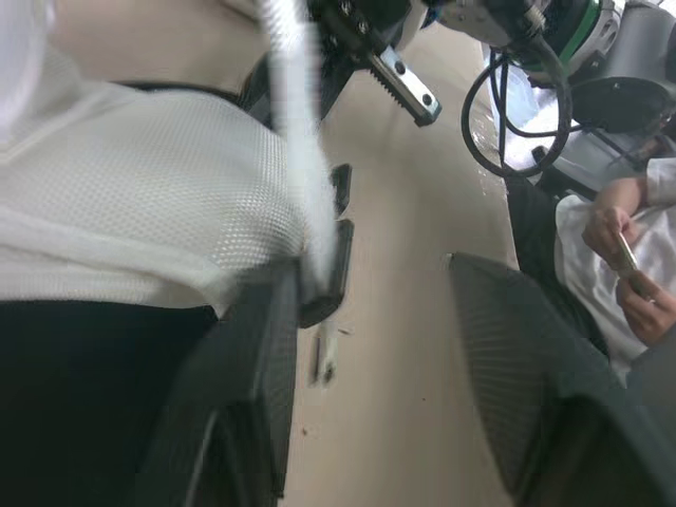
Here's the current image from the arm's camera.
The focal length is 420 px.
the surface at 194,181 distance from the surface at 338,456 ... 123 millimeters
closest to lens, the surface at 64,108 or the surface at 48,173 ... The surface at 48,173
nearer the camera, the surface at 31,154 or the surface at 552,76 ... The surface at 31,154
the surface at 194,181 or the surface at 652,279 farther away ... The surface at 652,279
